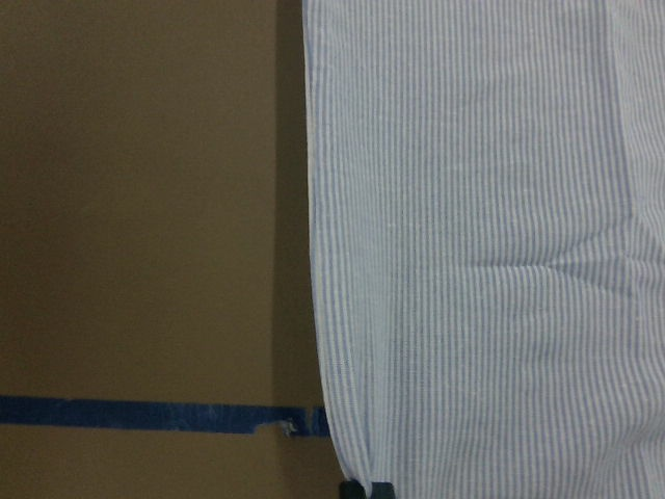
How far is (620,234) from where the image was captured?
214 mm

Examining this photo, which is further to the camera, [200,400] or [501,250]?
[501,250]

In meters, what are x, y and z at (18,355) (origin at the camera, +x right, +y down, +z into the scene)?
(-0.127, 0.041, 0.194)

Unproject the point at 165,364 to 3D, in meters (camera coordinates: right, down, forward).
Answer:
(-0.067, 0.045, 0.194)

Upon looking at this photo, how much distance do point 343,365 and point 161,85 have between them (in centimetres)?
14.5

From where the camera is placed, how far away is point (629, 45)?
23.2 centimetres

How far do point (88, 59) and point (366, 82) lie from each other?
12.5 cm

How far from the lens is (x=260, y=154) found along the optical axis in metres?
0.21

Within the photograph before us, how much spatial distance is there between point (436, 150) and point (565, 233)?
0.224ft

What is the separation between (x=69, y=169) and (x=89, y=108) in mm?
29

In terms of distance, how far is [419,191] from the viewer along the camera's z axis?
0.22 metres

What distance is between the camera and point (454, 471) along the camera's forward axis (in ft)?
0.64

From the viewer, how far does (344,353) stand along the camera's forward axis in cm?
18.0

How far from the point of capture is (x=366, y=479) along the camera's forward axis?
0.17 meters

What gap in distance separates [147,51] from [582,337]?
23.0 cm

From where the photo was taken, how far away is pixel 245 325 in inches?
7.79

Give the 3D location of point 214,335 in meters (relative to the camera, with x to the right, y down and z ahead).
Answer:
(-0.048, 0.034, 0.197)

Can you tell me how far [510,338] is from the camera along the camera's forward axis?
20.7cm

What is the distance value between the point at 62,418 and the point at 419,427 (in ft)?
0.47
